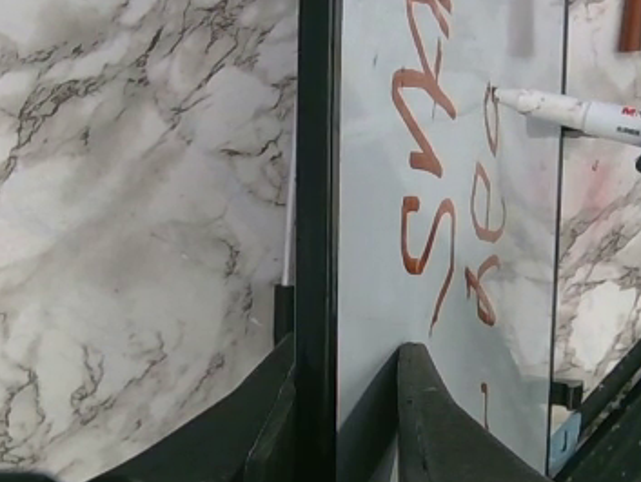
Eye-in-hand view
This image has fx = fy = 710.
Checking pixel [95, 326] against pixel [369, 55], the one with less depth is pixel [369, 55].
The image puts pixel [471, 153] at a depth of 19.2 cm.
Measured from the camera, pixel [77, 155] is 31.5 cm away.
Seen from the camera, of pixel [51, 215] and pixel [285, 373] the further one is pixel [51, 215].
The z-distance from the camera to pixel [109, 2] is 31.7 cm.
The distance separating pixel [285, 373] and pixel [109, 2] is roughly 25.1 cm.
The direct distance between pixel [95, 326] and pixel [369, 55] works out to 23.7 cm.
